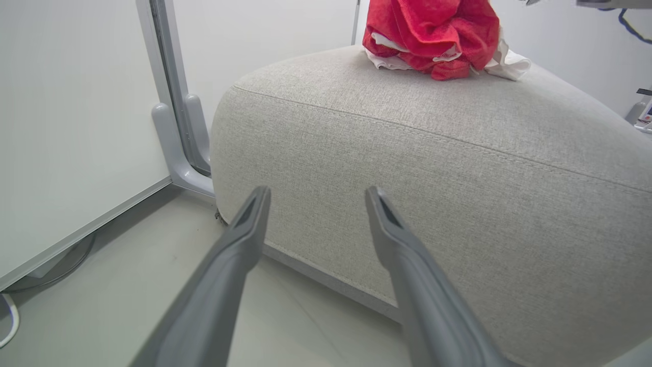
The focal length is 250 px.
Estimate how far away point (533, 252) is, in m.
0.209
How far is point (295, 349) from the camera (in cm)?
37.4
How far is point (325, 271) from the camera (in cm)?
35.2
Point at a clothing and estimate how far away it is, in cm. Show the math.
Pixel: (433, 35)
Endpoints: (362, 40), (498, 40)
Apparent size = 498 − 362 = 136 px
Physical size ≈ 15.1 cm
Depth = focal length × physical size / apparent size = 250 × 15.1 / 136 = 27.8 cm
